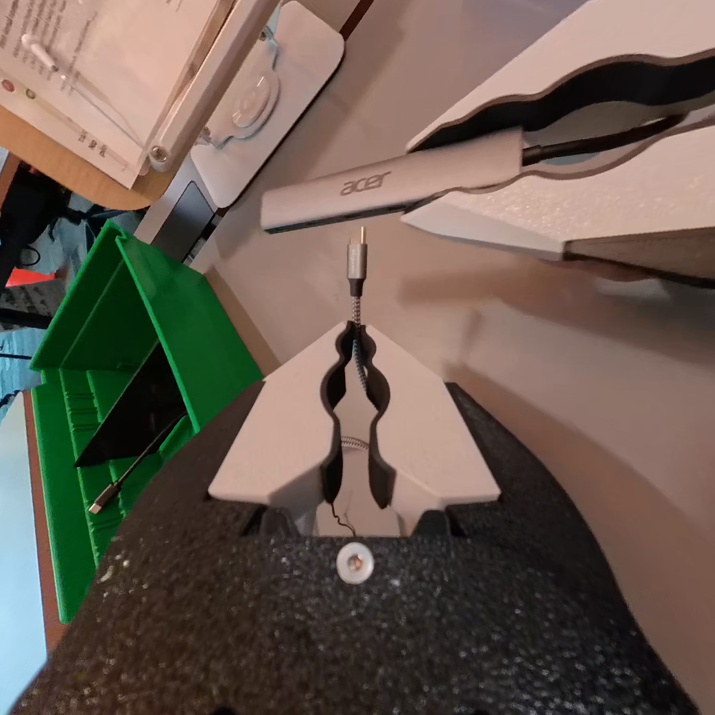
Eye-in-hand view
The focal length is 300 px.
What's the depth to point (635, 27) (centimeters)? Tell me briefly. It's about 8.1 centimeters away.
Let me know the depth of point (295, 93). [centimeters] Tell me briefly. Close to 33.5 centimeters.
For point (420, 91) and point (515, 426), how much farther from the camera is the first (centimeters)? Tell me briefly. About 6.9 centimeters.
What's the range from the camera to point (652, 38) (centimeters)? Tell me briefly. Point (652, 38) sits about 7.9 centimeters away.
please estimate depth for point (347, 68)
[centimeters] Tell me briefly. Maybe 30.6 centimeters.
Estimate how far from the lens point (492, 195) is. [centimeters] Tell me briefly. About 10.1 centimeters from the camera.
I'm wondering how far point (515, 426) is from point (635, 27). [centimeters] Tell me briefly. I'd say 17.4 centimeters.
